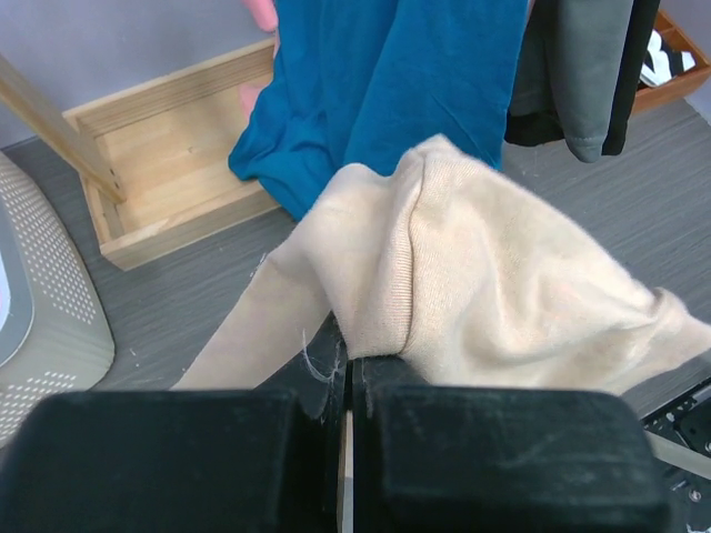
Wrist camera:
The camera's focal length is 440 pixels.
<question>Which is nearer to us in this shot, point column 63, row 126 or the t-shirt near column 499, row 278?</question>
<answer>t-shirt near column 499, row 278</answer>
<question>What's the z-distance of point column 417, row 277 from the camera? (in millimeters)</question>
<answer>109</answer>
<question>ok so point column 41, row 483 and point column 316, row 244, which one is further away from the camera in this shot</question>
<answer>point column 316, row 244</answer>
<question>Which is the closer of the two, point column 554, row 202 or point column 517, row 273?</question>
<answer>point column 517, row 273</answer>
<question>I'd like the distance from the camera to point column 662, row 70. (in millimeters)</question>
<answer>594</answer>
